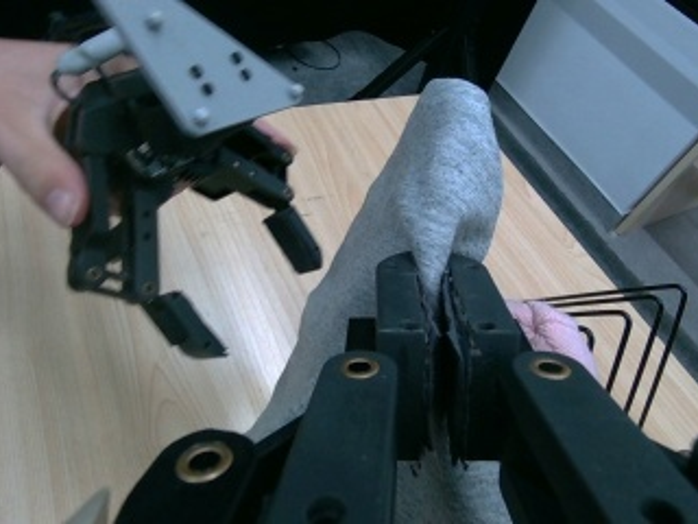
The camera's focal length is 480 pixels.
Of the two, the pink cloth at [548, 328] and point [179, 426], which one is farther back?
point [179, 426]
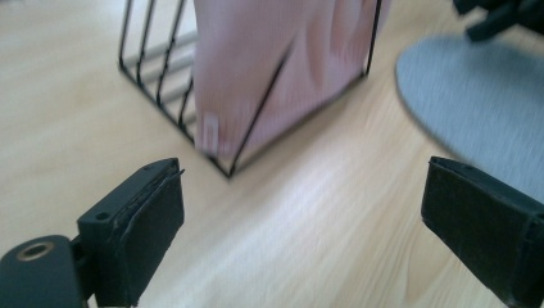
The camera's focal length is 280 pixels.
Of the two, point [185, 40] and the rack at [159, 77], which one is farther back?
point [185, 40]
